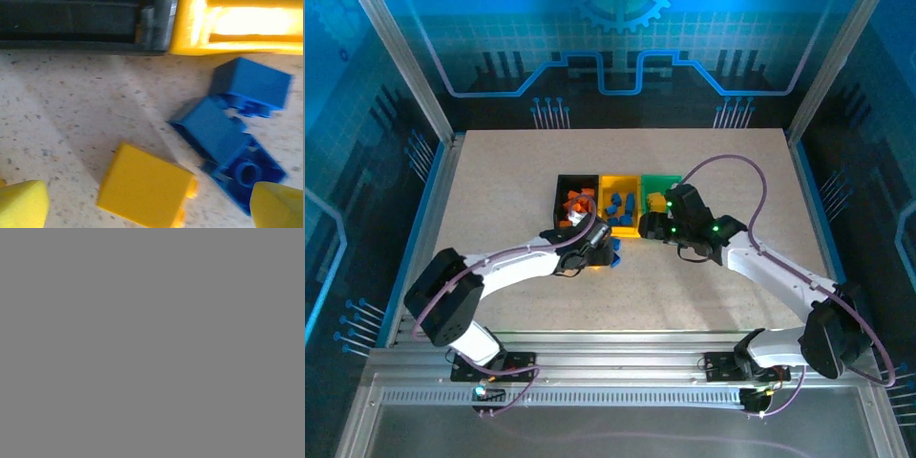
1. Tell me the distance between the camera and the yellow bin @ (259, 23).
113 mm
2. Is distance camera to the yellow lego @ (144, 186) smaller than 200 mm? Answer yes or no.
yes
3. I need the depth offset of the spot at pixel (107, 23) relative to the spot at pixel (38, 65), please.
-32 mm
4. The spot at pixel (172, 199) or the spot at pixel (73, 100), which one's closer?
the spot at pixel (172, 199)
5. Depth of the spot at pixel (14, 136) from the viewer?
137 mm
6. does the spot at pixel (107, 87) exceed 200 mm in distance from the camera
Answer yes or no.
no
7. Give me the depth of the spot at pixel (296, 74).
162 mm
